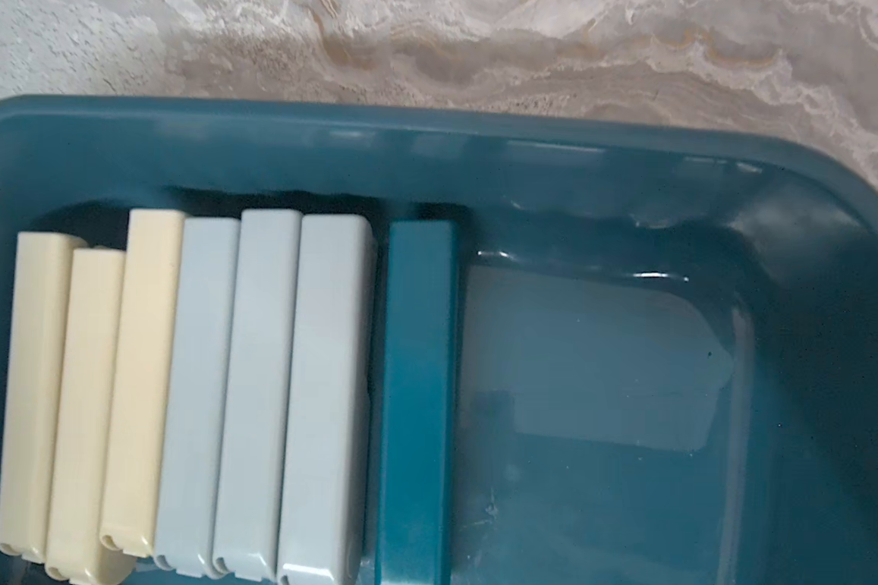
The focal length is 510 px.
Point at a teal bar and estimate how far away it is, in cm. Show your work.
Location: (418, 388)
Opposite edges: (382, 413), (453, 416)
Span in pixels = √((453 − 382)² + (416 − 413)²) = 71 px
True span ≈ 2.7 cm
Depth = focal length × true span ÷ span in pixels = 510 × 2.7 ÷ 71 = 19.4 cm
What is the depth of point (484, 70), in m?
0.233
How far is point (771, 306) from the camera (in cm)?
18.6
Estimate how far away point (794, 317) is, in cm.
17.7
